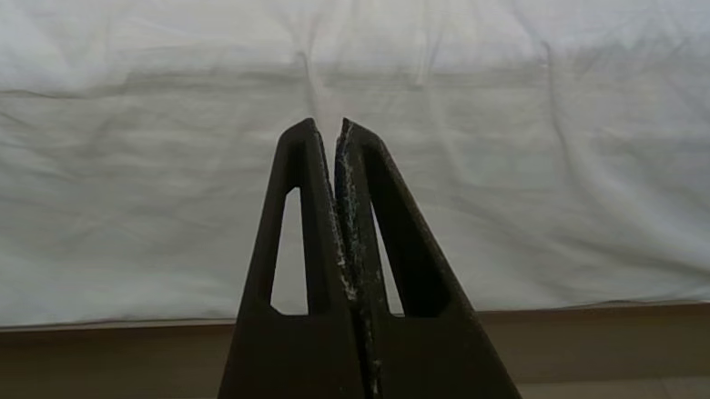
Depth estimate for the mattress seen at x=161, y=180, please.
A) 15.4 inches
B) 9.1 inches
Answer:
A
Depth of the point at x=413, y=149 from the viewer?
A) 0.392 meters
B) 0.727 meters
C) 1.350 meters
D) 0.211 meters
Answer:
A
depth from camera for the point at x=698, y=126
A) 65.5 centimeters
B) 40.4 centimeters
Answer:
B
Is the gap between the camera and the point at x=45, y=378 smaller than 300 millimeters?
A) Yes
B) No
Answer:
B
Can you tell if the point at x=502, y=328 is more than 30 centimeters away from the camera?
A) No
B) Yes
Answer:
B
